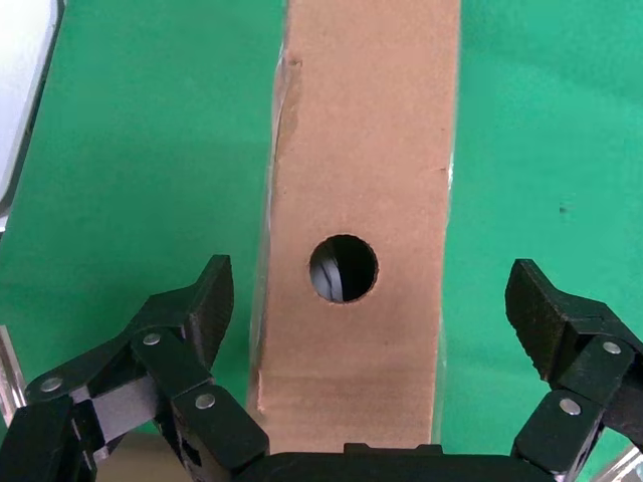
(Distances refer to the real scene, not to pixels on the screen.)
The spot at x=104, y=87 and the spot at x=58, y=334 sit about 19.7 cm from each other.
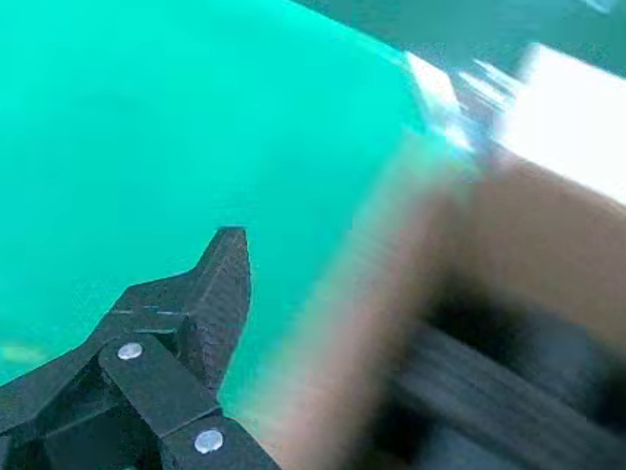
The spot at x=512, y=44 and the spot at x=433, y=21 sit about 6.6 cm from each other.
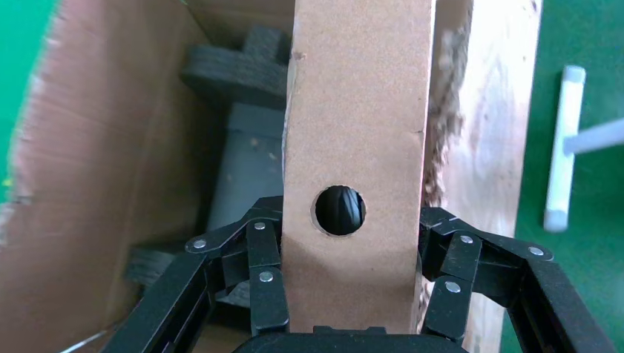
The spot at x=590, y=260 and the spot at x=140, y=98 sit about 152.6 cm from each other.
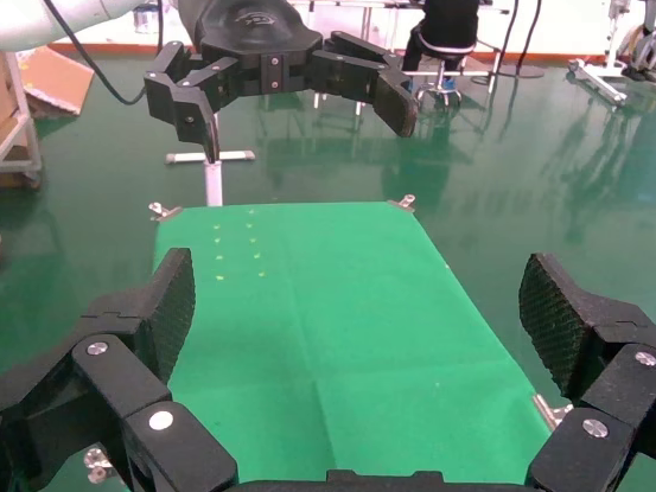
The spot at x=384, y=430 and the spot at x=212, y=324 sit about 34.4 cm from each other.
